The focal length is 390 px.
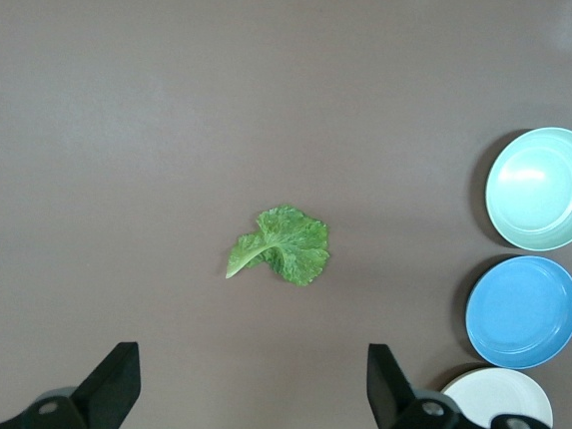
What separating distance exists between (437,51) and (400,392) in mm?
618

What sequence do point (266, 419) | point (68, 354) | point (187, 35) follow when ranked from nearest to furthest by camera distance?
point (187, 35) < point (68, 354) < point (266, 419)

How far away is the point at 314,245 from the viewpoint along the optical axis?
0.615m

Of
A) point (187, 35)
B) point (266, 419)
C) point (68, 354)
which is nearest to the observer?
point (187, 35)

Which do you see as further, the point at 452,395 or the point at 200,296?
the point at 452,395

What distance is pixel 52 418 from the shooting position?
0.098m

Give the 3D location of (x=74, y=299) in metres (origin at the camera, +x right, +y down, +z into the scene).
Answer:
(-0.338, 0.136, 0.605)

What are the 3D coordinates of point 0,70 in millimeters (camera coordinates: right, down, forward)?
(-419, -211, 556)

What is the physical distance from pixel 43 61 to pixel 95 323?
409 millimetres

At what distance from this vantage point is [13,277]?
59.3 cm

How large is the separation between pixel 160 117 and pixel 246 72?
0.147m

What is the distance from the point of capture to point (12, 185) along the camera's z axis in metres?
0.576

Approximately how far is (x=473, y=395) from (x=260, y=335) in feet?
1.291

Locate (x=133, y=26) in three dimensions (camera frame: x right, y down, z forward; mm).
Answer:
(-226, -278, 565)

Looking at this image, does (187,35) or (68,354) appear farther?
(68,354)

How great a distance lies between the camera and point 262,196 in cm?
61.3

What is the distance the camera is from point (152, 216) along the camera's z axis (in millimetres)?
601

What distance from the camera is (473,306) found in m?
0.654

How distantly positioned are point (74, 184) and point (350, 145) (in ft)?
1.421

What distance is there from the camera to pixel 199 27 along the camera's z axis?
0.574 m

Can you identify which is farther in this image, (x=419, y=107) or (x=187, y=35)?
(x=419, y=107)

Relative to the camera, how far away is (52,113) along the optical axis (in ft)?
1.868

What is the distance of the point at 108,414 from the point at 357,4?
62.9 cm
